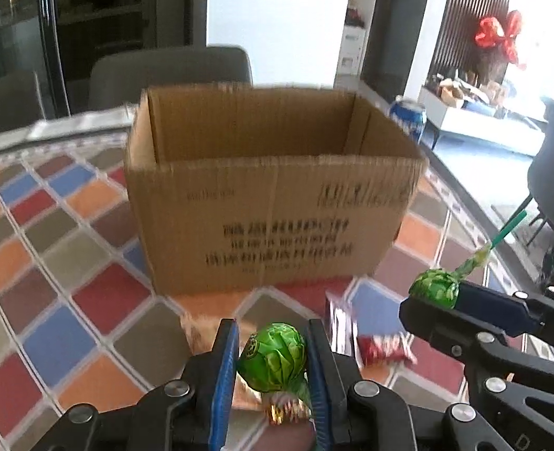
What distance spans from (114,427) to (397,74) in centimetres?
342.3

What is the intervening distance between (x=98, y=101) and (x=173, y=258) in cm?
55.4

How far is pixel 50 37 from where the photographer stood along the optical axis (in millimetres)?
1020

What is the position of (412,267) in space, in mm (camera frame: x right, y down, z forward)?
(160, 47, 355)

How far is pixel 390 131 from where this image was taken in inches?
11.37

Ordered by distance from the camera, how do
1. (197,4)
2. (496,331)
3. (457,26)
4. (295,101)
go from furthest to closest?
(457,26)
(197,4)
(295,101)
(496,331)

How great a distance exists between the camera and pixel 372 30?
9.591 ft

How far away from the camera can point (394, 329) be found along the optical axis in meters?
0.29

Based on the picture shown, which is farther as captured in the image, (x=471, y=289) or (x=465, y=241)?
(x=465, y=241)

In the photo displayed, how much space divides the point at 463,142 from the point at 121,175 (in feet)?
9.12

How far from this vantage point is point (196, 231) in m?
0.24

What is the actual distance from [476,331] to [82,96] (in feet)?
10.21

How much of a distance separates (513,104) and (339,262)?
303.7 cm

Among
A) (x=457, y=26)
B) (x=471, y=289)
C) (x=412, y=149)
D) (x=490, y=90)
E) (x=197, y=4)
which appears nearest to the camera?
(x=471, y=289)

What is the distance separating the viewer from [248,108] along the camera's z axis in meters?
0.32

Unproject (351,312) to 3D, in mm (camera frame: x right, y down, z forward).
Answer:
(70, 81, 289)

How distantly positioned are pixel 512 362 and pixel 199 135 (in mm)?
331

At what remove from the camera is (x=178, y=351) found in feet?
0.84

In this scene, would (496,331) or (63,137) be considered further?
(63,137)

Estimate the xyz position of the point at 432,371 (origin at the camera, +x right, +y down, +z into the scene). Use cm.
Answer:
(14.9, 13.7, 25.9)

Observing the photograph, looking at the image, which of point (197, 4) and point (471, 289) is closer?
point (471, 289)

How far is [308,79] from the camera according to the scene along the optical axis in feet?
4.60

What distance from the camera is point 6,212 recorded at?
1.159 feet
